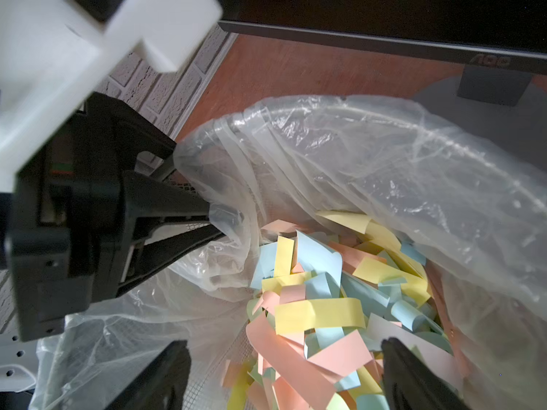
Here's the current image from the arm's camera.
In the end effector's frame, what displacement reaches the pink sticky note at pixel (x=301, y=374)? right: 0.3 in, down: 2.6 in, forward: 1.3 in
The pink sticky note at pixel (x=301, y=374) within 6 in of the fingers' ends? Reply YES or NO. YES
